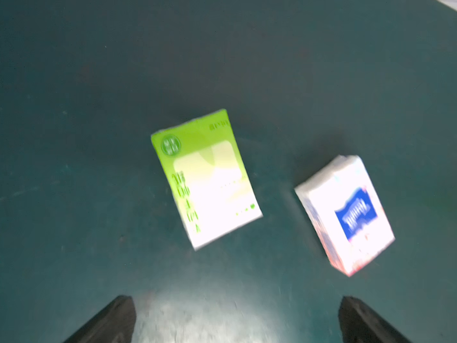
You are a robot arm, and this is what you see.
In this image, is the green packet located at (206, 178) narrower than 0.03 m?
no
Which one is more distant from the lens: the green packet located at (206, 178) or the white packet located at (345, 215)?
the white packet
